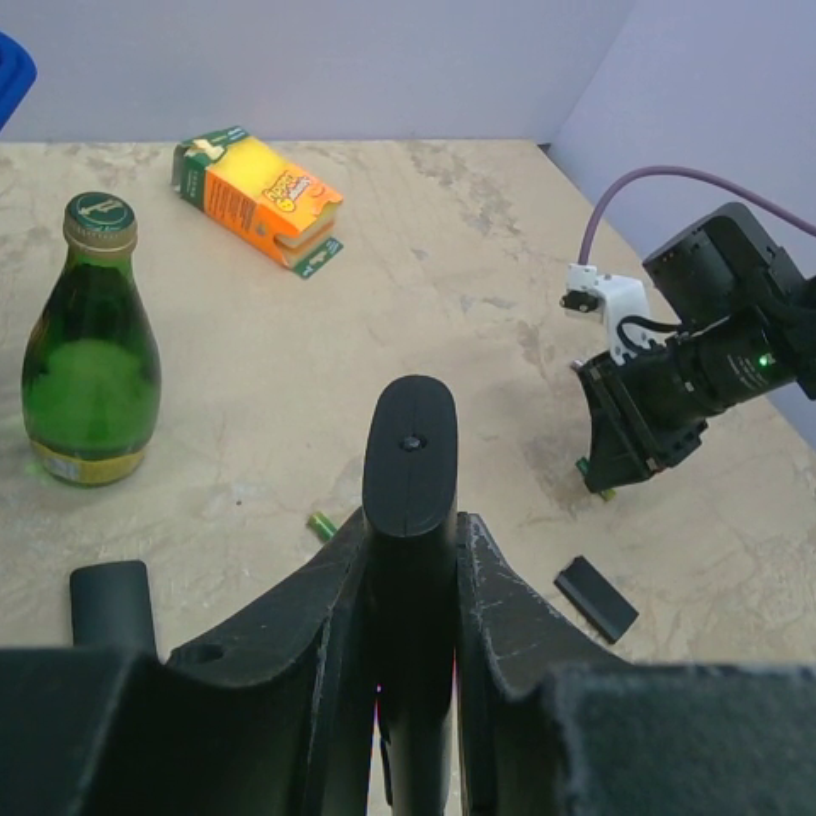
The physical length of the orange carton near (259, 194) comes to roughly 154 mm.
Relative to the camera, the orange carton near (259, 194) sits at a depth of 541 mm.
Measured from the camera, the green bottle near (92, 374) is 326 mm away.
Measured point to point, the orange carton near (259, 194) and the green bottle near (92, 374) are 269 mm apart.
